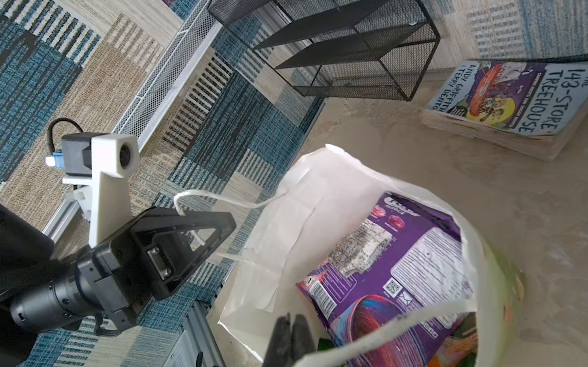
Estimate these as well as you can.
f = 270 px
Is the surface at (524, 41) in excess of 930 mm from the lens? no
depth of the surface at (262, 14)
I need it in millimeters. 711
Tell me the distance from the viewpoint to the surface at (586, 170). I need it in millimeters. 335
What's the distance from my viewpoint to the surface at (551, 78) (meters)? 0.38
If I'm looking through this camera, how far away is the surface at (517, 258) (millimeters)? 343
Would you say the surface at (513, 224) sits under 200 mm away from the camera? no
